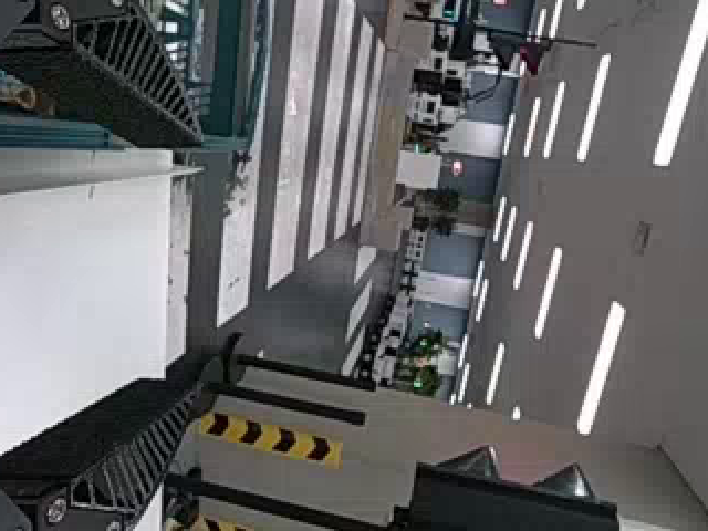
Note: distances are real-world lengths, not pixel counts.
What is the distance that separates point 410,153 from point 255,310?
19.787 ft

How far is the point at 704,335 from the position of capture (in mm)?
2675

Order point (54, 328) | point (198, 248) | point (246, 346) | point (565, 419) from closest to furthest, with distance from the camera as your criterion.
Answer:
point (54, 328) → point (198, 248) → point (246, 346) → point (565, 419)

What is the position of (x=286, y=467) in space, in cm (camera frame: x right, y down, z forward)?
(-35.7, 107.8, 256.3)

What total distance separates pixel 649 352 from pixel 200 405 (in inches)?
116.75

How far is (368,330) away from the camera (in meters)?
9.95

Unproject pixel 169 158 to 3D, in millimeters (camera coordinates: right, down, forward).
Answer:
(-223, -130, 587)

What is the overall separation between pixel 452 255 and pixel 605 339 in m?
9.14

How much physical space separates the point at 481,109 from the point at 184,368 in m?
11.82

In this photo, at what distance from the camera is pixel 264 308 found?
335.5 cm

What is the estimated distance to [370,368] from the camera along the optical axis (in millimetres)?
9360

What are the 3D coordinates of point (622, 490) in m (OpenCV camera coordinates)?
(1.422, 1.190, 2.476)

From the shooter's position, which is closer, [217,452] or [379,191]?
[217,452]

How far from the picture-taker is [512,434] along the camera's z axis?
9.437 feet

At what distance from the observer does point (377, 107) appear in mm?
6182

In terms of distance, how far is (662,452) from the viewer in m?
2.87

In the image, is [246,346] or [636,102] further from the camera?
[636,102]

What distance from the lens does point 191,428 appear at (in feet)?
8.32

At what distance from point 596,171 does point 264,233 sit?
404.0 cm

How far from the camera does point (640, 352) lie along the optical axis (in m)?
3.42

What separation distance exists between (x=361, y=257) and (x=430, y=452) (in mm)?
4814

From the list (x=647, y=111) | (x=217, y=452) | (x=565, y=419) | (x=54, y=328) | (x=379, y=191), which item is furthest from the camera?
(x=379, y=191)
